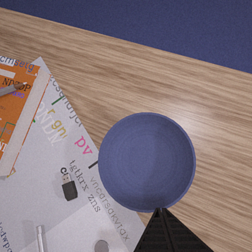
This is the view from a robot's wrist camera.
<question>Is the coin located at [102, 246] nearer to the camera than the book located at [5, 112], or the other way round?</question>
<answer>the coin</answer>
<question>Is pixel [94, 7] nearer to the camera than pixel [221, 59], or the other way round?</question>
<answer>pixel [221, 59]</answer>
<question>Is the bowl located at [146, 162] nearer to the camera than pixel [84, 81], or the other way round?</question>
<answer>the bowl located at [146, 162]</answer>
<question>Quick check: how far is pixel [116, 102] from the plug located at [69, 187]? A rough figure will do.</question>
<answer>6 inches</answer>
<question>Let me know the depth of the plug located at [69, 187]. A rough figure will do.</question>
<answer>10 inches</answer>
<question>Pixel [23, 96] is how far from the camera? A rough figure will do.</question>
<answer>11 inches</answer>
